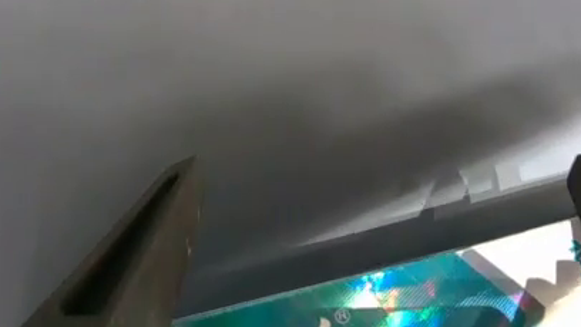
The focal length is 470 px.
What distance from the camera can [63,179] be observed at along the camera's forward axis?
0.168 meters

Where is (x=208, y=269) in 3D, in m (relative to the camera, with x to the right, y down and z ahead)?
(-0.026, 0.035, 0.157)

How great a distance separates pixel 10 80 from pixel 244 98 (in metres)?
0.082

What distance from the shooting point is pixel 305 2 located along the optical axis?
0.601ft

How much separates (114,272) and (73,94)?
0.103m

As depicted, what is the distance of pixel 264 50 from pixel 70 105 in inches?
2.76

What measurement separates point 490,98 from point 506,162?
0.083 ft

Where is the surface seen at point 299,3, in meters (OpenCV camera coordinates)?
(0.004, -0.061, 0.183)

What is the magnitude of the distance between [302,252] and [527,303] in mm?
74

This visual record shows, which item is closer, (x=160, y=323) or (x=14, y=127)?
(x=160, y=323)

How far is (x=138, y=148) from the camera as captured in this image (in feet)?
0.557

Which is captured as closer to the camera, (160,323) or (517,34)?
(160,323)

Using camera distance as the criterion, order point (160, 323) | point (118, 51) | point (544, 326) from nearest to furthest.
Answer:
point (160, 323), point (544, 326), point (118, 51)

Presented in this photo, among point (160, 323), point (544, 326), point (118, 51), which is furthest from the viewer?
point (118, 51)

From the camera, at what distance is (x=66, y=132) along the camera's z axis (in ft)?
0.569

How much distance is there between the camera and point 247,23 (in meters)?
0.182

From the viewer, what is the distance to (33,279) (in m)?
0.158

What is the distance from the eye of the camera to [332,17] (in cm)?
18.1

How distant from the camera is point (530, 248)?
14.5 cm

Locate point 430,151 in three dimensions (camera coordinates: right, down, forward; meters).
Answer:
(0.051, -0.004, 0.164)

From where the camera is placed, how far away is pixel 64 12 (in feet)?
0.616

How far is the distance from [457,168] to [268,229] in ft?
0.230
